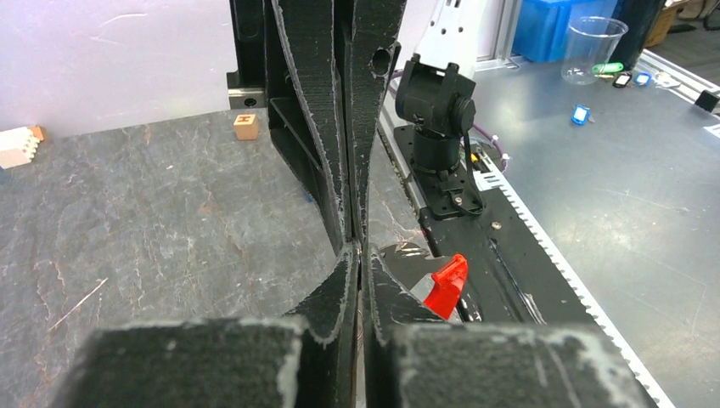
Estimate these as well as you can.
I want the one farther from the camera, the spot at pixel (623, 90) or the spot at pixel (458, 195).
The spot at pixel (623, 90)
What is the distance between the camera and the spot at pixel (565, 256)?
40cm
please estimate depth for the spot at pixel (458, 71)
39cm
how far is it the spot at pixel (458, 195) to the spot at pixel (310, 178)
33cm
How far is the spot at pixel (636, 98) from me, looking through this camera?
62cm
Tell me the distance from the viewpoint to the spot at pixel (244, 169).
54cm
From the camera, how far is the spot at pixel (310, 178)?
17cm
